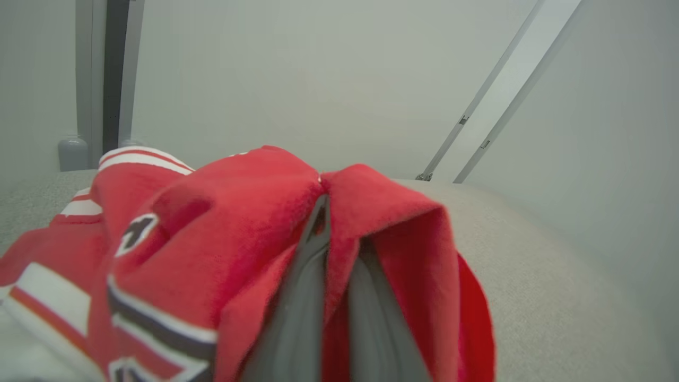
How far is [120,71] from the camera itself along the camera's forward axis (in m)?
0.390

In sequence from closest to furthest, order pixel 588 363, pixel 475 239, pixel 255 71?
pixel 588 363 < pixel 475 239 < pixel 255 71

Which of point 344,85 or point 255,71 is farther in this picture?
point 344,85

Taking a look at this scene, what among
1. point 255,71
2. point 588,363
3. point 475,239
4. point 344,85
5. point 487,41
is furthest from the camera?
point 487,41

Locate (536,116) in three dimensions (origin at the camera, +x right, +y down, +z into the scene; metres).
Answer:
(0.698, -0.253, 0.889)

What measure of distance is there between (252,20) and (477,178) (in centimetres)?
102.0

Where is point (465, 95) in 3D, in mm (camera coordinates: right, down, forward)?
(487, -355, 979)

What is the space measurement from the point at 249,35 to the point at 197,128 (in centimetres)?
20.4

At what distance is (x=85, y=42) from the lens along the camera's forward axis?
0.344 m

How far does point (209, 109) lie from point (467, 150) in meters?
1.044

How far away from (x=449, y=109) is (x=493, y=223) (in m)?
0.602

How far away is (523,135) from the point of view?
929 mm

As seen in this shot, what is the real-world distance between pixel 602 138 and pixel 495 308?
0.778 m

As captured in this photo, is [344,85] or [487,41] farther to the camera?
[487,41]

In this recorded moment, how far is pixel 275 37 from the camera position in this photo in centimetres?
48.3

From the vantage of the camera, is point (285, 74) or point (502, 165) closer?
point (285, 74)

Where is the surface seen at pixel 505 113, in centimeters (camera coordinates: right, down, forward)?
(65.9, -29.5, 100.3)

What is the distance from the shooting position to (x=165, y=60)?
1.358ft

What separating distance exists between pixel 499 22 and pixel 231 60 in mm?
848

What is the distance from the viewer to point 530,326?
277mm

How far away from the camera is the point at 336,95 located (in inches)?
25.61

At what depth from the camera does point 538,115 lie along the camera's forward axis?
0.882 m

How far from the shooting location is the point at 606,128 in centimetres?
70.1
